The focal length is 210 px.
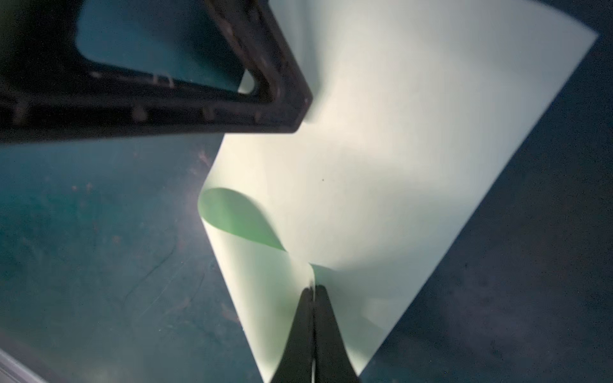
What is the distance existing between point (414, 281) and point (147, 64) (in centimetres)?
14.7

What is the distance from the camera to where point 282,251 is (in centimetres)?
9.9

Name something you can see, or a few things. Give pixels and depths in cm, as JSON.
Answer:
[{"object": "layer beneath", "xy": [382, 166], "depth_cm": 8.2}]

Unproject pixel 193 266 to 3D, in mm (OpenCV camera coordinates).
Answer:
(-60, 43, 112)

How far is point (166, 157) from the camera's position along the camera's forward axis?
0.10 metres

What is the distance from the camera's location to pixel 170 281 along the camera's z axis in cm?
11.8

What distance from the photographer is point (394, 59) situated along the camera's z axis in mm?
74

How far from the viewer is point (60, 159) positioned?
0.398ft

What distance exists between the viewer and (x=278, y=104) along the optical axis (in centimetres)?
6.8

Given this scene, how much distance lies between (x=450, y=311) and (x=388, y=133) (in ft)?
0.23

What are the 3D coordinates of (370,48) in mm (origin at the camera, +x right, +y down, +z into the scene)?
(22, -42, 74)

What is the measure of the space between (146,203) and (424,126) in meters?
0.13

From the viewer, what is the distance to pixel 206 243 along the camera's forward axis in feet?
0.35

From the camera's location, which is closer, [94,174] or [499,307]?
[499,307]

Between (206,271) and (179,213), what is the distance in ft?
0.10

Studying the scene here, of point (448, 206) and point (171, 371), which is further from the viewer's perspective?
point (171, 371)

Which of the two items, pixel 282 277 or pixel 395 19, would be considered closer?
pixel 395 19

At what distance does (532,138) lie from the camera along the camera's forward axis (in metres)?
0.07
